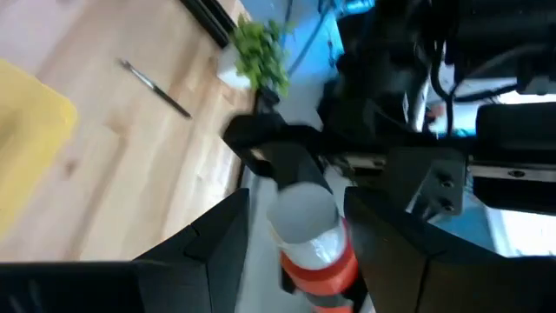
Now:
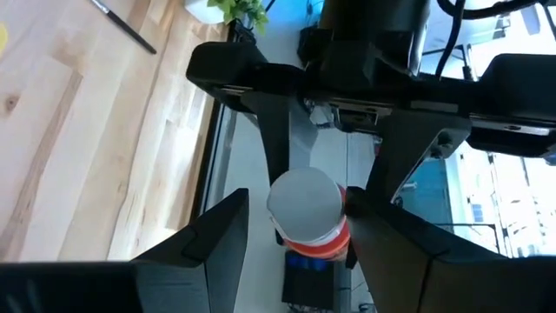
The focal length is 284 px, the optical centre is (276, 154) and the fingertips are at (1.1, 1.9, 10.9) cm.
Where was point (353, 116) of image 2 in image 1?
[366, 178]
